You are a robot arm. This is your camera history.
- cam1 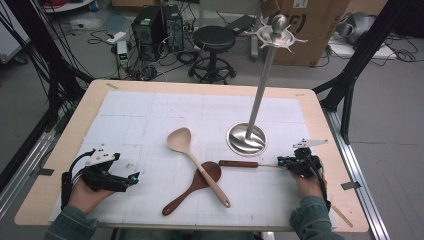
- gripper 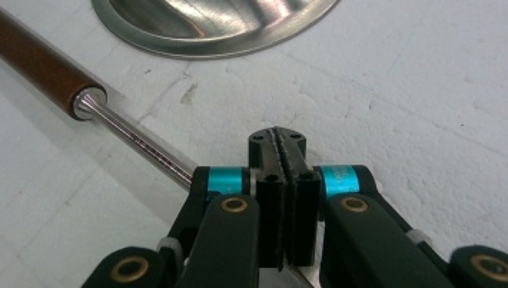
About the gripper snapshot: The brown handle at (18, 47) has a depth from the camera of 0.137 metres.
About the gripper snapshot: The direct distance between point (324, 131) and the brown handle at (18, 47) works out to 0.141 metres.
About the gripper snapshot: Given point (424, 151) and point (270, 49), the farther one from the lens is point (270, 49).
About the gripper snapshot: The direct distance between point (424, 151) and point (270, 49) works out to 0.074 metres.
